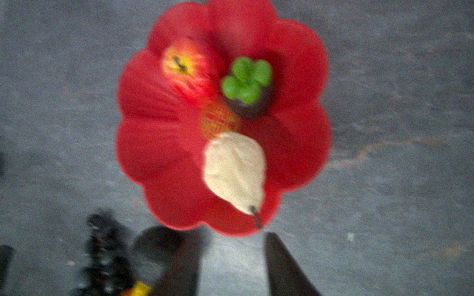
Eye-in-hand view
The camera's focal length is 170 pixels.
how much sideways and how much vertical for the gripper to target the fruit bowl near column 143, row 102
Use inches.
left 4.6 and up 1.4
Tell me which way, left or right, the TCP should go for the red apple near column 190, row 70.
left
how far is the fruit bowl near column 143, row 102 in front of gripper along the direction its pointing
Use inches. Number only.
6.6
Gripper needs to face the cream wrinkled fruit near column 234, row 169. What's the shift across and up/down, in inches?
right 0.2 and up 0.2
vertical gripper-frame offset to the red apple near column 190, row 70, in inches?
up 3.0
